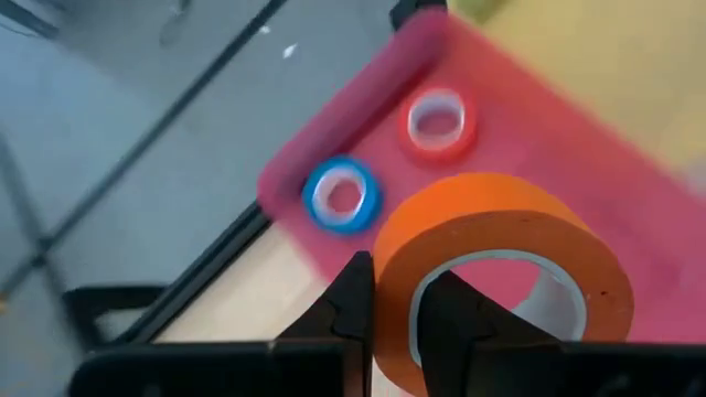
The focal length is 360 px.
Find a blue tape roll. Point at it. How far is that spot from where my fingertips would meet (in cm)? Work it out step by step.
Where the fingertips would meet: at (388, 264), depth ~ 11.0 cm
Blue tape roll: at (342, 169), depth ~ 28.6 cm
Forward = object depth - fingertip depth = 28.6 - 11.0 = 17.6 cm
Right of the fingertips ~ -2.1 cm
Down from the fingertips ~ -4.5 cm
Total distance = sqrt(forward**2 + right**2 + down**2) = sqrt(17.6**2 + (-2.1)**2 + (-4.5)**2) = 18.3 cm
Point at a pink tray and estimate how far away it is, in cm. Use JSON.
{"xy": [545, 143], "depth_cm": 26.3}
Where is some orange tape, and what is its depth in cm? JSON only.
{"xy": [479, 213], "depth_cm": 7.5}
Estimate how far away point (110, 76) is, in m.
1.659
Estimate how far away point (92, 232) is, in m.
1.485
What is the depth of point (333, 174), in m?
0.290
